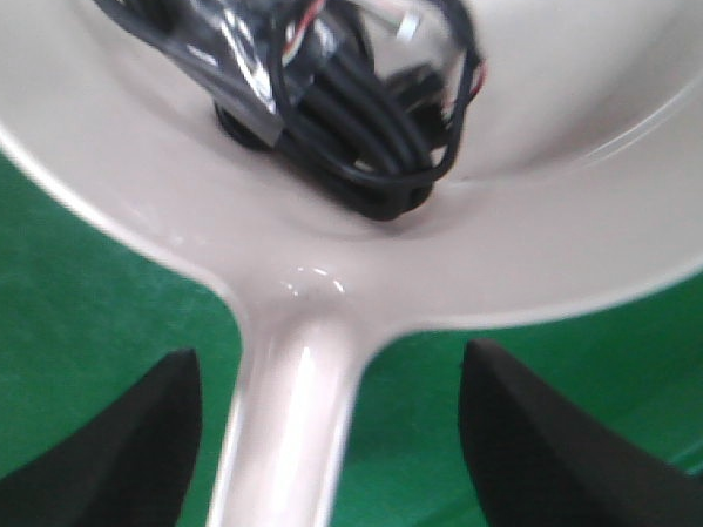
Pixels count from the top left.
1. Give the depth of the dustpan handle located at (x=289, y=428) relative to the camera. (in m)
Roughly 0.143 m
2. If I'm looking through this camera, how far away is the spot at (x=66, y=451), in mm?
Roughly 81 mm
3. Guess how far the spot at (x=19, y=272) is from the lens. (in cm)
Roughly 21.7 cm
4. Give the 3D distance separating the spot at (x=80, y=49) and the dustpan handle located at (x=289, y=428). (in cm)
Roughly 11.7 cm
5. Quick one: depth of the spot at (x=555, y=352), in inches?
Roughly 8.4 in
